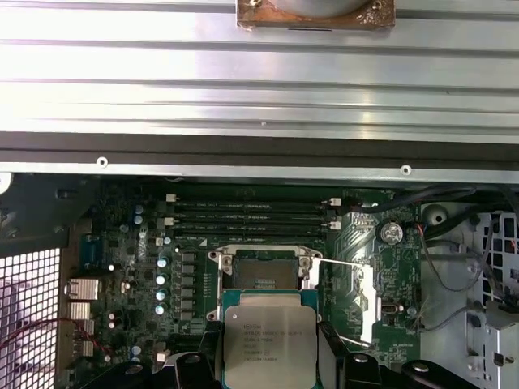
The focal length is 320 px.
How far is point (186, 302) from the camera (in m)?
0.28
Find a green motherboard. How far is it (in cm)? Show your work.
Location: (159, 230)
Endpoints: (77, 274), (419, 274)
Apparent size = 419 − 77 = 342 px
Physical size ≈ 30.3 cm
Distance = focal length × physical size ÷ apparent size = 320 × 30.3 ÷ 342 = 28.4 cm
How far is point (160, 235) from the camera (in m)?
0.29
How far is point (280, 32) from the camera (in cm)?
31.6
